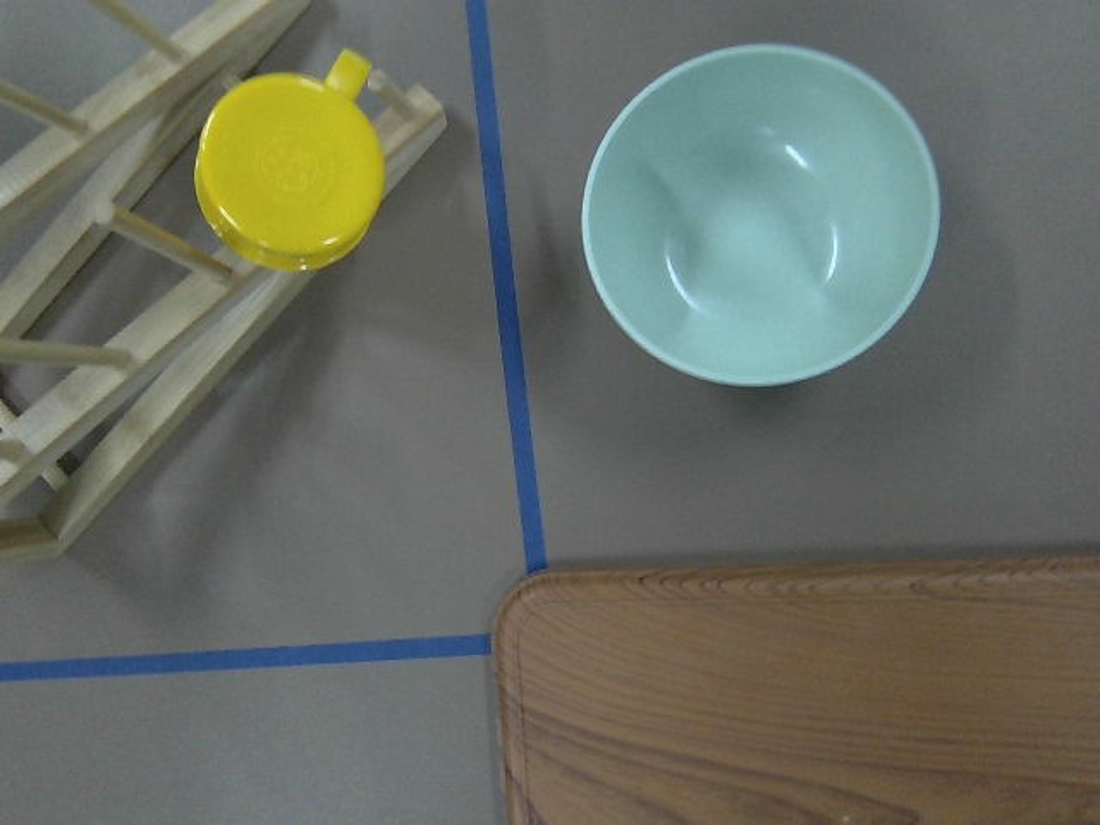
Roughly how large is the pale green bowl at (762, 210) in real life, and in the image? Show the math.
Real span ≈ 13.3 cm
Edge pixels: (583, 214), (939, 214)
Span in pixels = 939 − 583 = 356 px
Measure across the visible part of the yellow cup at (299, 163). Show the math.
Real span ≈ 6.7 cm
Edge pixels: (194, 178), (381, 152)
Span in pixels = √((381 − 194)² + (178 − 152)²) = 189 px
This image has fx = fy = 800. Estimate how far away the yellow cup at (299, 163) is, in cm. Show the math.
Distance from the camera = focal length × real span ÷ span in pixels = 800 × 6.7 ÷ 189 = 28.4 cm
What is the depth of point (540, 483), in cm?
37.7
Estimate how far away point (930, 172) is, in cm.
29.8
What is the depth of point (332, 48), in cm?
40.0
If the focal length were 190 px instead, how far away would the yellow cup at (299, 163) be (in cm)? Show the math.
Distance from the camera = focal length × real span ÷ span in pixels = 190 × 6.7 ÷ 189 = 6.7 cm
